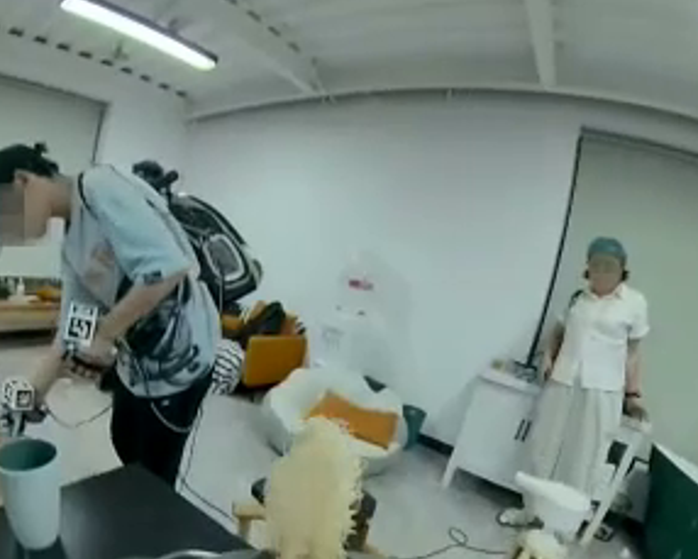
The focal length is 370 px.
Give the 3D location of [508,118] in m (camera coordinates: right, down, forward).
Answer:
(1.212, -1.258, 2.752)

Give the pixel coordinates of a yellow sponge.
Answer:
(313, 501)

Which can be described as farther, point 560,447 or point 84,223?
point 560,447

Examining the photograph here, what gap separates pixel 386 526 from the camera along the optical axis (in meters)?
1.64

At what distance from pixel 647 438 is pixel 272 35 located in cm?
392.0

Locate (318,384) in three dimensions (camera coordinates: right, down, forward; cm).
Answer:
(-22.0, 76.7, 262.7)

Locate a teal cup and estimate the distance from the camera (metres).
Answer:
(25,489), 0.263 metres

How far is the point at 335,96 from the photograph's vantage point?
11.475 feet

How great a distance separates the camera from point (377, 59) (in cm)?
306.8

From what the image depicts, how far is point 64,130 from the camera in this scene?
3.37 metres

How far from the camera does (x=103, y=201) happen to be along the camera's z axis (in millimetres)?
816

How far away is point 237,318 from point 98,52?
10.559ft

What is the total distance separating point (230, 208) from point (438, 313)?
255.3 centimetres

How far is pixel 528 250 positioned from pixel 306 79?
93.15 inches

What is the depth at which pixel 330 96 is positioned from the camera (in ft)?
11.37

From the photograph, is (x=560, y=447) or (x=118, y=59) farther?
(x=118, y=59)

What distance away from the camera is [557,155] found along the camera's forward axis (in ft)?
8.42

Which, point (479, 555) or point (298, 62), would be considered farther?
point (298, 62)

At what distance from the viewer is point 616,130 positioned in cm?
237.6
